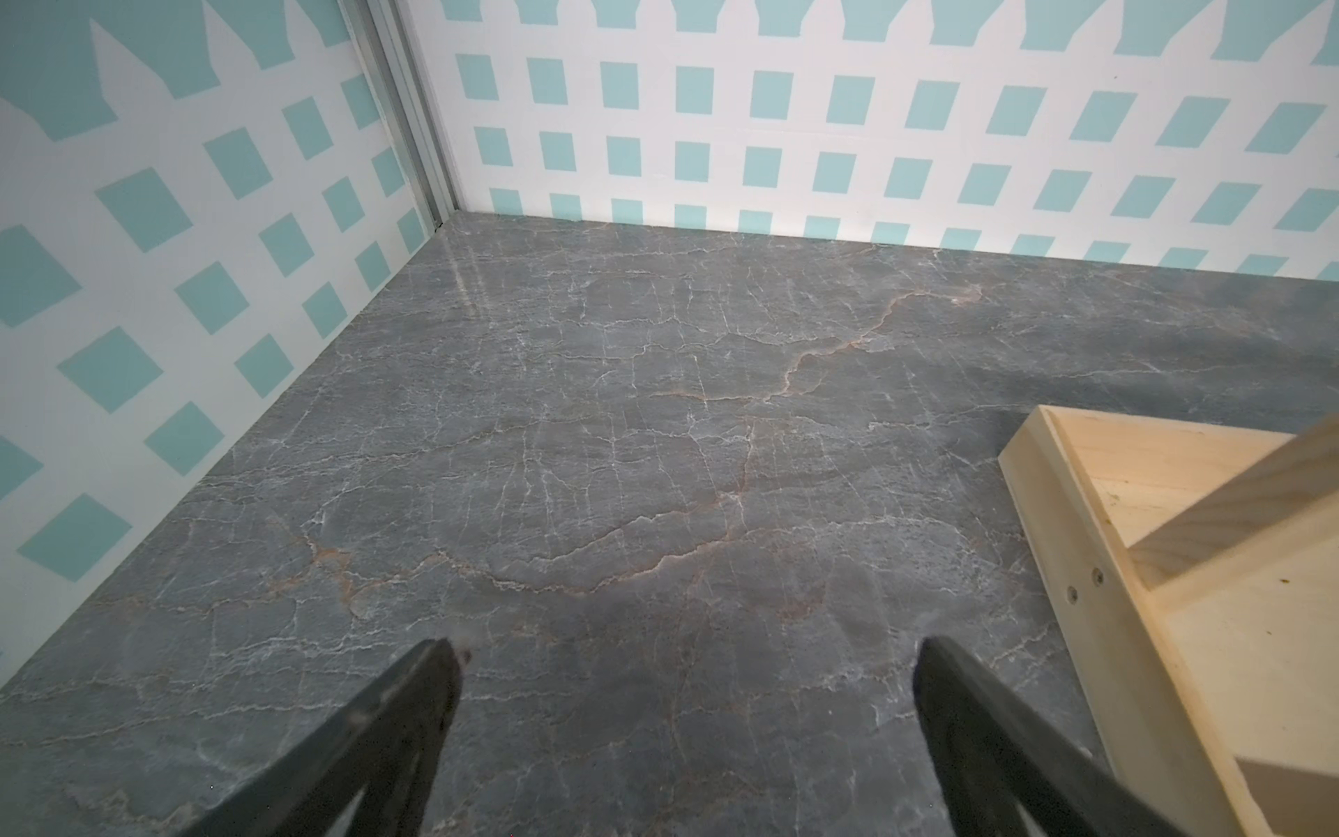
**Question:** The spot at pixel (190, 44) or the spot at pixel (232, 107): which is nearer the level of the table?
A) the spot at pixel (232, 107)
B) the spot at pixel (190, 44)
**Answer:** A) the spot at pixel (232, 107)

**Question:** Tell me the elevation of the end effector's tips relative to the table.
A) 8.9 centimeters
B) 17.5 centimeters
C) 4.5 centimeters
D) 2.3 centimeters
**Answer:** A) 8.9 centimeters

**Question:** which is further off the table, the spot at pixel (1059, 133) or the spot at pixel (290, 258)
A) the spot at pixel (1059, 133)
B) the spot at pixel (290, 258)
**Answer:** A) the spot at pixel (1059, 133)

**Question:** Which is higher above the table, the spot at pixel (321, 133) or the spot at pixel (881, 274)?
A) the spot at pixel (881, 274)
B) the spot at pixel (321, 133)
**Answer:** B) the spot at pixel (321, 133)

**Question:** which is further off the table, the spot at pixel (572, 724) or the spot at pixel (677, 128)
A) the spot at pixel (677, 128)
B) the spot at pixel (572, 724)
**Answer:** A) the spot at pixel (677, 128)

